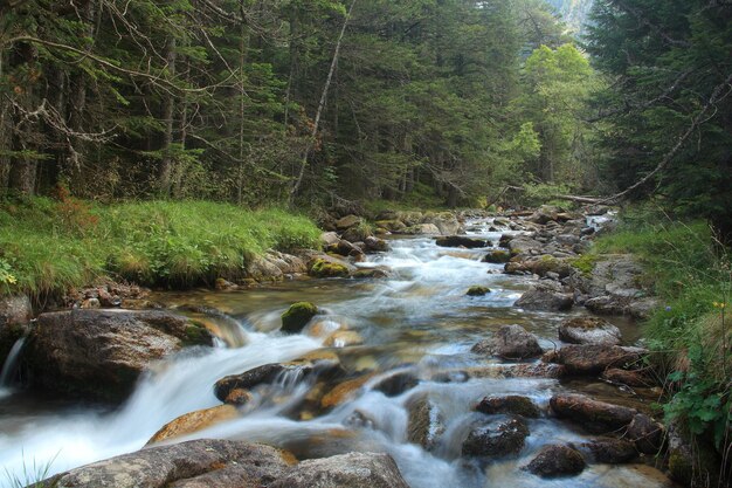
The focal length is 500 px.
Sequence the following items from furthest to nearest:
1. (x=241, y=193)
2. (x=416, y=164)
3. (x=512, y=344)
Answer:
(x=416, y=164) > (x=241, y=193) > (x=512, y=344)

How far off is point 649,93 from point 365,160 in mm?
13038

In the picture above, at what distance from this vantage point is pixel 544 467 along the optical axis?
13.2 ft

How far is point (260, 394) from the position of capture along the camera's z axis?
560 centimetres

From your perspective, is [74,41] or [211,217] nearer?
[74,41]

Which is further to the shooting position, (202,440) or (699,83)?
(699,83)

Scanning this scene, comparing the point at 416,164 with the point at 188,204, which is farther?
the point at 416,164

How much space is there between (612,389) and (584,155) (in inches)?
901

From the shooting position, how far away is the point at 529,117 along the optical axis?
123 feet

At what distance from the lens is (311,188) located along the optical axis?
19281 millimetres

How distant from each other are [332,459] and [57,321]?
14.8 feet

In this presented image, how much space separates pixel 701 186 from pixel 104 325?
862 centimetres

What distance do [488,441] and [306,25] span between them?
669 inches

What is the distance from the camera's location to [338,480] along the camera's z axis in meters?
3.11

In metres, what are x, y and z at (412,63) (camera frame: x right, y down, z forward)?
(2.02, -7.89, 21.98)

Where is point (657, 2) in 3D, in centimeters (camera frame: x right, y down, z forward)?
(675, -557, 1160)

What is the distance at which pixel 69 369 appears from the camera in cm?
589

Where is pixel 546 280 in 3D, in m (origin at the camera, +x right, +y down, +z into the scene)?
(4.04, 0.81, 11.21)

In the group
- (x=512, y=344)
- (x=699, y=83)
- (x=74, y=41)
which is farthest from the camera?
(x=74, y=41)

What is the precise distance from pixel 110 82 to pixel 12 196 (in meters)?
4.22

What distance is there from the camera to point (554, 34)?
5244 centimetres

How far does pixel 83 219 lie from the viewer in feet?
30.7

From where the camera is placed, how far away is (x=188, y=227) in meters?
10.7
